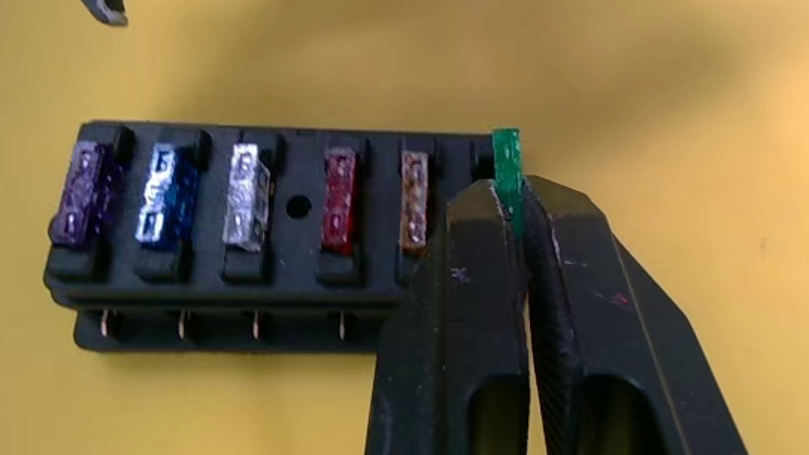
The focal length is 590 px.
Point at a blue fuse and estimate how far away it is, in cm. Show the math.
Location: (166, 212)
Edge pixels: (159, 248), (179, 150)
Size in the image = √((179 − 159)² + (248 − 150)²) = 100 px
Physical size ≈ 2.1 cm
Distance = focal length × physical size / size in the image = 590 × 2.1 / 100 = 12.4 cm
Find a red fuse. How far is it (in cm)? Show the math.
Location: (339, 157)
Edge pixels: (336, 252), (342, 148)
Size in the image = √((342 − 336)² + (252 − 148)²) = 104 px
Physical size ≈ 2.3 cm
Distance = focal length × physical size / size in the image = 590 × 2.3 / 104 = 13.0 cm
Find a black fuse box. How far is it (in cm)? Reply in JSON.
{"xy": [203, 294], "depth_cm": 11.9}
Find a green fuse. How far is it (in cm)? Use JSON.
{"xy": [508, 164], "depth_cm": 9.6}
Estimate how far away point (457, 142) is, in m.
0.138
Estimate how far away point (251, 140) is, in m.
0.130
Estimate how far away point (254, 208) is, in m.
0.120
